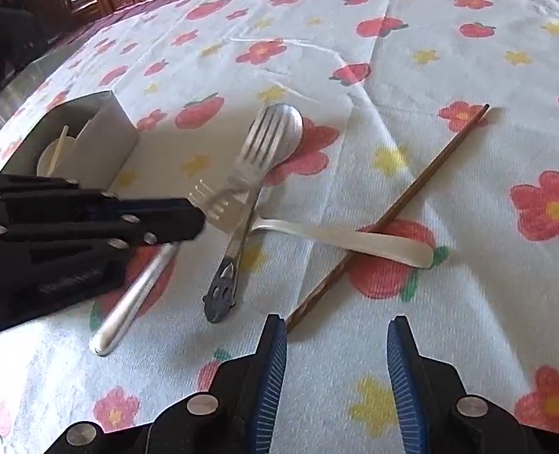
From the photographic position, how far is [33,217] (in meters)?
0.169

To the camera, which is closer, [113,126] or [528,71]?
[528,71]

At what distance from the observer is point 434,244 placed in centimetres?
19.8

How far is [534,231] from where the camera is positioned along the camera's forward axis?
18.1cm

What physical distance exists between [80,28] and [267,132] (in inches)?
72.13

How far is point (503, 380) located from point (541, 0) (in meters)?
0.425

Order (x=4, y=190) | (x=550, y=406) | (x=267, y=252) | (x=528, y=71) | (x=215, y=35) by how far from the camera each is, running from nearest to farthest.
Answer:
(x=550, y=406), (x=4, y=190), (x=267, y=252), (x=528, y=71), (x=215, y=35)

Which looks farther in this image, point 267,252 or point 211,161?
point 211,161

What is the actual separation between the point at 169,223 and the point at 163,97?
0.267 meters

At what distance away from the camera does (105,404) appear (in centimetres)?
20.2

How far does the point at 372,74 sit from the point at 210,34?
0.286 m

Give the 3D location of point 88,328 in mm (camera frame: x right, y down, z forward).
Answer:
(-128, 65, 242)

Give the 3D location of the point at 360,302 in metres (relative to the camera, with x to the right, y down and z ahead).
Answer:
(0.039, 0.037, 0.192)

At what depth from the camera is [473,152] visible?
0.227 m

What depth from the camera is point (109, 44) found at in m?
0.679

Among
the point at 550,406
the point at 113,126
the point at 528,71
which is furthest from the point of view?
the point at 113,126

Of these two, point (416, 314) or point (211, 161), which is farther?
point (211, 161)

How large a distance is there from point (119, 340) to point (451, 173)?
21.9 centimetres

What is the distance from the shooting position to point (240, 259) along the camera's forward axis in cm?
23.4

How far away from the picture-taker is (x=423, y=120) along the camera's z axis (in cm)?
26.0

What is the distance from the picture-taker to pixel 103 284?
0.133 m

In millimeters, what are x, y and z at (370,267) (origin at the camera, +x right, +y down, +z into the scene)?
(46, 21, 203)

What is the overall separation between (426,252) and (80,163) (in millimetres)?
269
